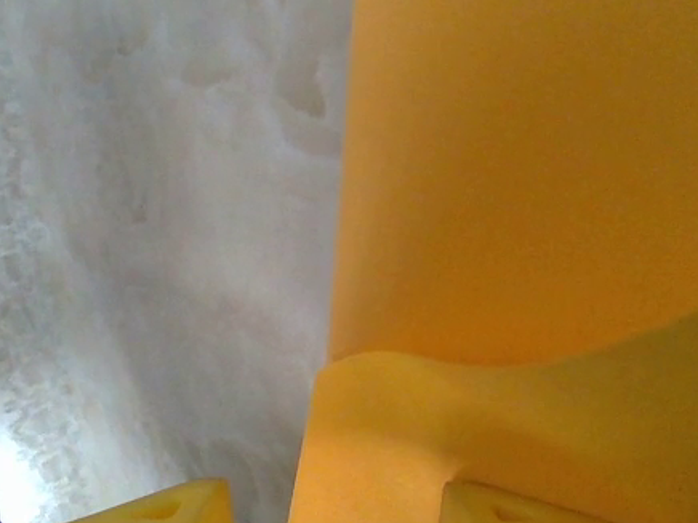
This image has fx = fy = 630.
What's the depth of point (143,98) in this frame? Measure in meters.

That's 0.160 meters.

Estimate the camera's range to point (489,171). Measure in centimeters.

Estimated at 7.7 centimeters.

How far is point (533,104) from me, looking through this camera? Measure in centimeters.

7.2 centimeters or so.

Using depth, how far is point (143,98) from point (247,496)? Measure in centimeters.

10.5 centimeters or so.

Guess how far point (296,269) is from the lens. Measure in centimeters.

Maybe 12.1 centimeters.

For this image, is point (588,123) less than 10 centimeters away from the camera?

yes

